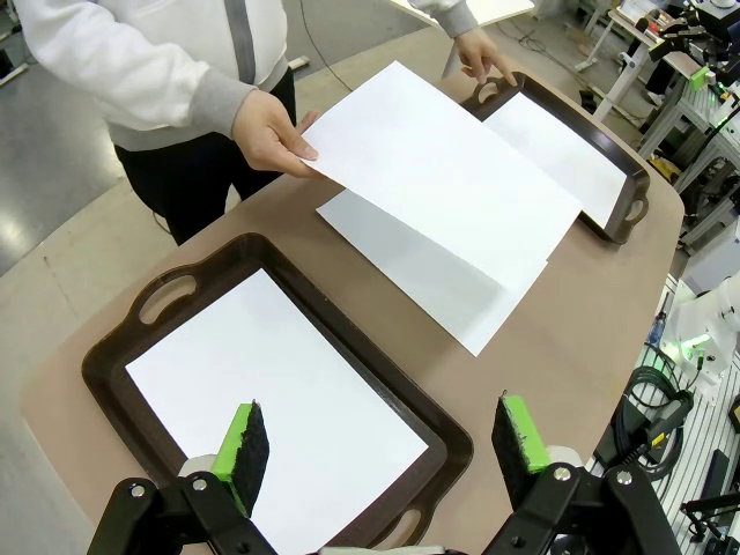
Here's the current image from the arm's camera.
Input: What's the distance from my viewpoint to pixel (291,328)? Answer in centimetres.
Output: Approximately 49.2 centimetres.
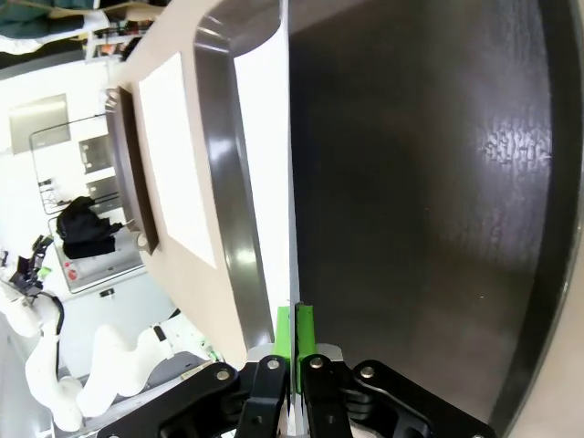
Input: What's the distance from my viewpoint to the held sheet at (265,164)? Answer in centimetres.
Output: Approximately 26.5 centimetres.
